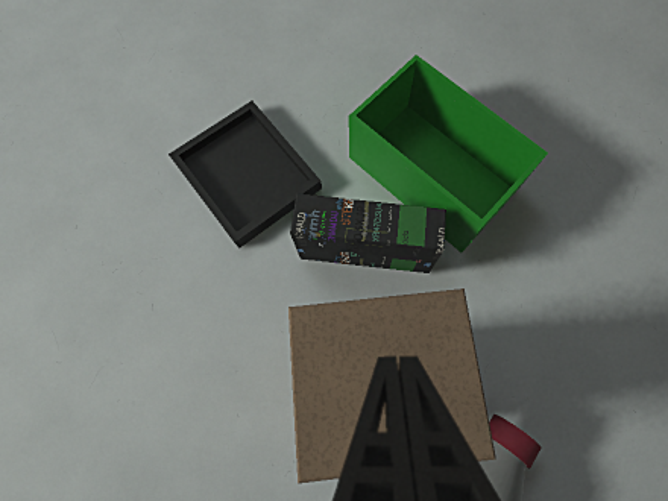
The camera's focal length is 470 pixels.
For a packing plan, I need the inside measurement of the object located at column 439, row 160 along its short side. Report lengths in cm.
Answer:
6.1 centimetres
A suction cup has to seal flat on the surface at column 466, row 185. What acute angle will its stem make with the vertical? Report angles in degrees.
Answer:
0 deg
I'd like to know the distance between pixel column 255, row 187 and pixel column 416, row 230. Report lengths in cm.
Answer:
13.3 centimetres
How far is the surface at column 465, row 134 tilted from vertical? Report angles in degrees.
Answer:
0 deg
